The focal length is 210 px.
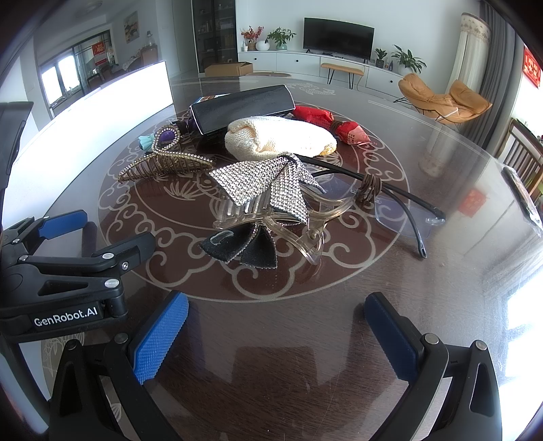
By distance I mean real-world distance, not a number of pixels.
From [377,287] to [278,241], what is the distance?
2.84 inches

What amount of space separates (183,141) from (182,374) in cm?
23.9

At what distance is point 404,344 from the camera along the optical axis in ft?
0.214

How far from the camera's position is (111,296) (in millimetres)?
80

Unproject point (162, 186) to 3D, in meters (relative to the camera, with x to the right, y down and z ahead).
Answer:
(-0.104, -0.045, 0.173)

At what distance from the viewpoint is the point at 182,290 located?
0.386 ft

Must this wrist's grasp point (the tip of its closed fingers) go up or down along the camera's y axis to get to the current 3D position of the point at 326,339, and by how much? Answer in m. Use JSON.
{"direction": "down", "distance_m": 0.021}

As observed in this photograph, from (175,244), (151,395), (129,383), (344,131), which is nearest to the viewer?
(129,383)

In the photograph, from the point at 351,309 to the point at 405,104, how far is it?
7.748 feet

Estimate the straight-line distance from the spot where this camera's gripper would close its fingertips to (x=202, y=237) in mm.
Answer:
61

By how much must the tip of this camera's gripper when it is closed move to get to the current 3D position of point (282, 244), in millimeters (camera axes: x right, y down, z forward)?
(5, -30, 8)

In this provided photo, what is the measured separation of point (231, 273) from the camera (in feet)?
0.412

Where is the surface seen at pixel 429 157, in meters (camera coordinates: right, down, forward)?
(0.221, -0.109, 0.223)

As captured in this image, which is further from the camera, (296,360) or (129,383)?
(296,360)

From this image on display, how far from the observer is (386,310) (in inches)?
3.43

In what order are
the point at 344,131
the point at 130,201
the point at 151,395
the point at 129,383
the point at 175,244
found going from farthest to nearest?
the point at 344,131 → the point at 130,201 → the point at 175,244 → the point at 151,395 → the point at 129,383

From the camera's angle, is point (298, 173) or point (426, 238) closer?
point (298, 173)

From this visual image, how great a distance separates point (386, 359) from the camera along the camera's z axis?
0.305ft

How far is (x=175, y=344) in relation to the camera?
0.099 m

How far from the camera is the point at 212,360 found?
0.312ft

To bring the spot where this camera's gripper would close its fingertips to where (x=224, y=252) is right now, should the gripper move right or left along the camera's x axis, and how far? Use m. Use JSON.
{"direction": "left", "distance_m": 0.027}

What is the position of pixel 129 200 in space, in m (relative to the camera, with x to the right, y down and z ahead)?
(-0.137, -0.032, 0.164)

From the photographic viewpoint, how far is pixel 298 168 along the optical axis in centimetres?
12.0

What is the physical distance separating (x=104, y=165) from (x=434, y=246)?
39.2cm

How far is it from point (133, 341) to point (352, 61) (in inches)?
106.96

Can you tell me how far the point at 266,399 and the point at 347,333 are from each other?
0.188ft
